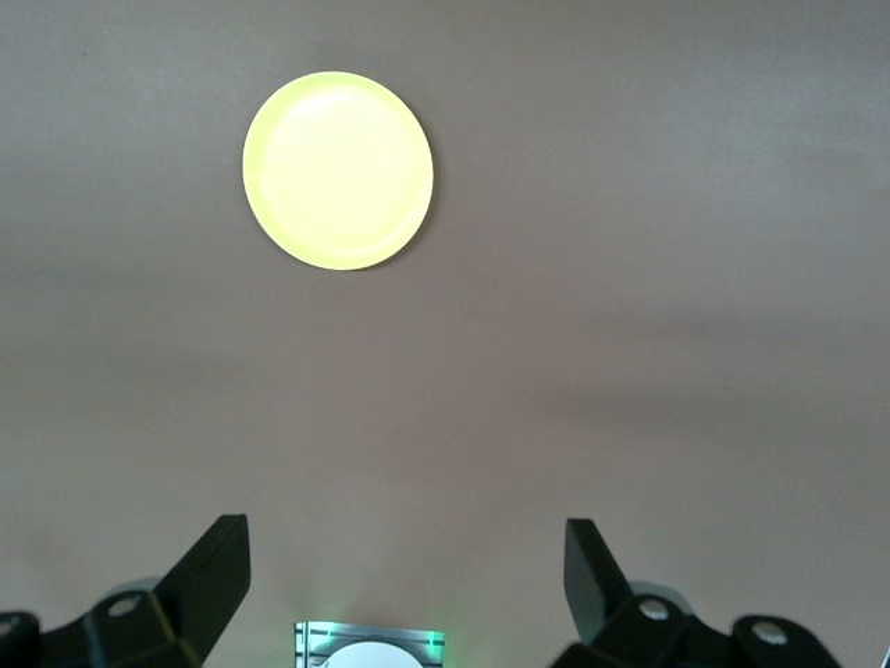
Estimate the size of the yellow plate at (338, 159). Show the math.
Physical size ~ 18.6 cm
Opposite edges: (337, 73), (337, 269)
Size in pixels = 269 - 73 = 196 px
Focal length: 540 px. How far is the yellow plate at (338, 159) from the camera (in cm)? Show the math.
Depth = focal length * physical size / size in pixels = 540 * 18.6 / 196 = 51.2 cm
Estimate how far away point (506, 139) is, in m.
0.524
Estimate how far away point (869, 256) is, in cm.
54.9
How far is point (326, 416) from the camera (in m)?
0.606
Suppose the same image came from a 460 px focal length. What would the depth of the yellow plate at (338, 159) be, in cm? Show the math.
Depth = focal length * physical size / size in pixels = 460 * 18.6 / 196 = 43.7 cm
